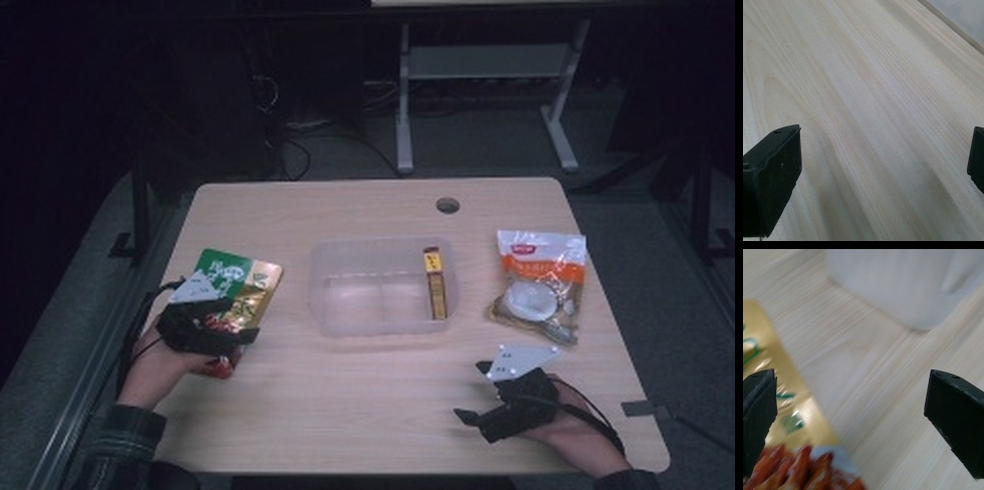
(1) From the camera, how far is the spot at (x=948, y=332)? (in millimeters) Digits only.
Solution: 217
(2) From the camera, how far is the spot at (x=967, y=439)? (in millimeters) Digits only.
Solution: 82
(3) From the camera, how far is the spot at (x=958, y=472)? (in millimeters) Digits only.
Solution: 159
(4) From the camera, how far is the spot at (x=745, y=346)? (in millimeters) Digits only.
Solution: 174
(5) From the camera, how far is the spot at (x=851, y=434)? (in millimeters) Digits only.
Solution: 160
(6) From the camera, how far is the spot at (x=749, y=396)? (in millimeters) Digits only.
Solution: 70
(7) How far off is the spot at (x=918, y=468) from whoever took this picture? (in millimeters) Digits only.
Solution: 156
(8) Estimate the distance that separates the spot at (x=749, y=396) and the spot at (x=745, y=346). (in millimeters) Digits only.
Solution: 124
